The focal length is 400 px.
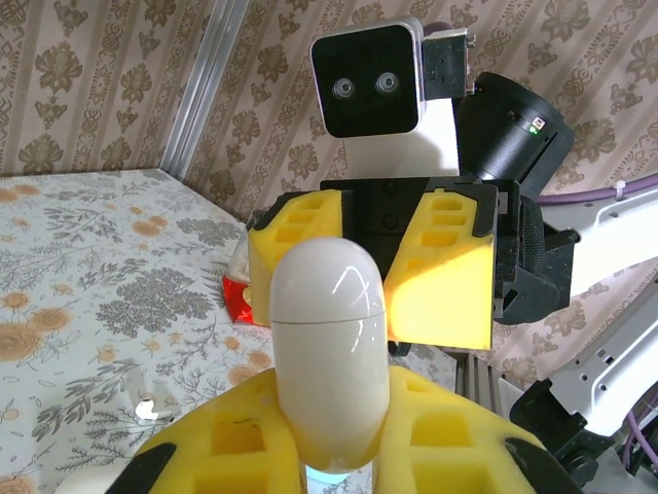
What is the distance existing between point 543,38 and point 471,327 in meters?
0.695

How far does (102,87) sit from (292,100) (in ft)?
1.065

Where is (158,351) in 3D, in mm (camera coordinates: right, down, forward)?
(-184, 110, 421)

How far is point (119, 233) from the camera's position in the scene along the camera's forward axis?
1.874ft

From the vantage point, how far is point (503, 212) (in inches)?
6.59

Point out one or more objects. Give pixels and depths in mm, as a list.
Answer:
- closed white charging case [327,341]: 65 mm

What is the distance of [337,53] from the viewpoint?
0.157m

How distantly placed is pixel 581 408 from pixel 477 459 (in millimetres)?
428

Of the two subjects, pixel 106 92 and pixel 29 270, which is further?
pixel 106 92

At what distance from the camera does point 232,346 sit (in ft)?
1.576

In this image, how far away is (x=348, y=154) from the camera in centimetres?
18.5

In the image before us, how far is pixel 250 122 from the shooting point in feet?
2.667

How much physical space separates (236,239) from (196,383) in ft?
1.161

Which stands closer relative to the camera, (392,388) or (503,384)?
(392,388)

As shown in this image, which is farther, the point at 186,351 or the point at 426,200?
the point at 186,351

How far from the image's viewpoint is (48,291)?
41.7 centimetres

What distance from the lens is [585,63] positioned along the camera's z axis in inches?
24.38

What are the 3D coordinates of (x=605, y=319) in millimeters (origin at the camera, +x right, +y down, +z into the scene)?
(472, 124, 686)
